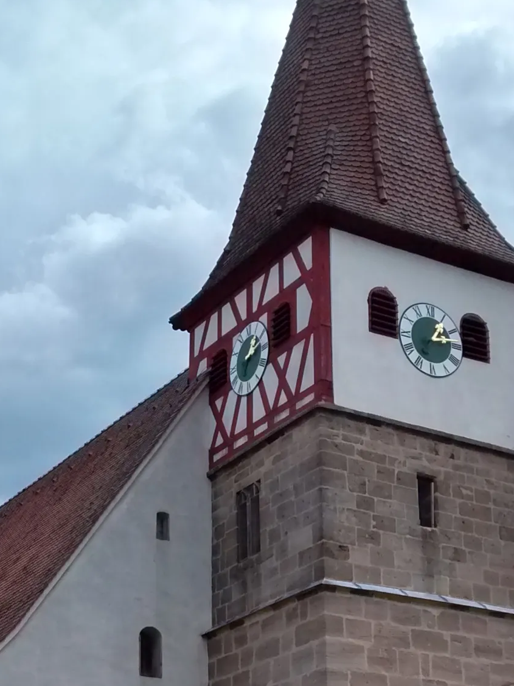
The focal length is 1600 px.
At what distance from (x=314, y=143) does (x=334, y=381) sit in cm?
455

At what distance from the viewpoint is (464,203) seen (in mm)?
22486

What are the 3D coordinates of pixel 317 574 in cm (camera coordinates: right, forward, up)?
(71, 1847, -269)

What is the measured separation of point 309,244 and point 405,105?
4.26 metres

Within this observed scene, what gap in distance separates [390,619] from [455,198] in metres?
6.57

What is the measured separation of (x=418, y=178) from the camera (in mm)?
22364

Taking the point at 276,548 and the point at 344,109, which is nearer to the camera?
the point at 276,548

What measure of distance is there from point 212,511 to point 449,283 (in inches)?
169

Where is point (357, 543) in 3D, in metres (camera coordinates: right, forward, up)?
(1.19, 18.85, -2.37)

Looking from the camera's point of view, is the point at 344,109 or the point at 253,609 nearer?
the point at 253,609

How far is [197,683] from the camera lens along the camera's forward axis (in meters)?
20.1

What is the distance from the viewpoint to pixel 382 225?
813 inches

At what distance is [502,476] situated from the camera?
20.5 meters

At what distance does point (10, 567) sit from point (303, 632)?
6.08 meters

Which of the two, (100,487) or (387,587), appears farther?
(100,487)

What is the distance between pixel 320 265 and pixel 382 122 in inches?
143

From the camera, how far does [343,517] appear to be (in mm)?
18872

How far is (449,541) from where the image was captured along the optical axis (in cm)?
1959

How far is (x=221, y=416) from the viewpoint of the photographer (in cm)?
2148

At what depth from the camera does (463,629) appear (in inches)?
751

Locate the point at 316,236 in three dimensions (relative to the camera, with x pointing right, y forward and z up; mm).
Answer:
(742, 20363, 1321)
